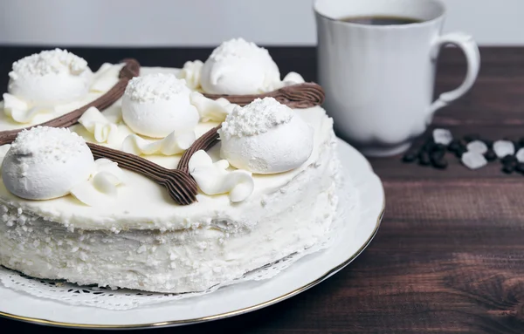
The real width of the white candy piece near (265, 138) is roughly 5 cm.
The real width of the cup handle is roughly 3 cm.
In the real scene, the chocolate piping near (283, 96) and the cup handle near (471, 65) are separated by 15 cm, point to point.
Lengthwise, the chocolate piping near (283, 96) comes in at around 7 cm.
The white candy piece near (265, 138) appears at a camera distance of 59 cm.
Between the chocolate piping near (283, 96) and the black coffee, the one closer to the camera is the chocolate piping.
